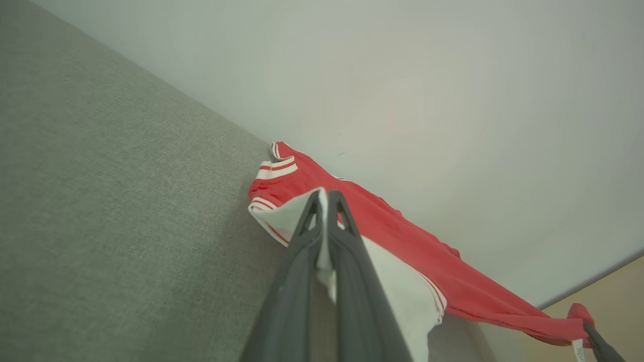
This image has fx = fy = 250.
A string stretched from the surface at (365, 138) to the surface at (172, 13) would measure 44 centimetres.
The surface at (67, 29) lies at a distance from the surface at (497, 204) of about 94 centimetres.
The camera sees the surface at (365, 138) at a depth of 56 centimetres.
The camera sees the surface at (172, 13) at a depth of 40 centimetres.
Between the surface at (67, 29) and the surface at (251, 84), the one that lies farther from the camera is the surface at (251, 84).
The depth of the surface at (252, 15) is 42 centimetres.
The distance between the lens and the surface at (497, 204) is 70 centimetres.
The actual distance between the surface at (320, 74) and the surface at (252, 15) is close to 16 centimetres.
